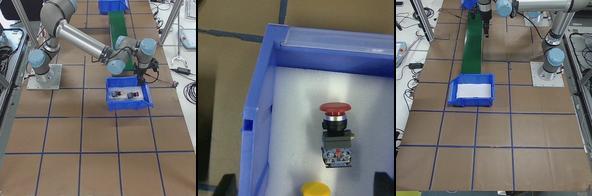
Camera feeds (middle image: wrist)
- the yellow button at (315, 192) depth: 29 centimetres
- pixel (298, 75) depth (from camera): 31 centimetres
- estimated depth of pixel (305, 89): 31 centimetres
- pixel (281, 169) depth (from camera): 32 centimetres
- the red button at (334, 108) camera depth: 27 centimetres
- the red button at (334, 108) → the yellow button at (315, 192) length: 11 centimetres
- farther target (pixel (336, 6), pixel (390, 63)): pixel (336, 6)
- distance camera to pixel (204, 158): 35 centimetres
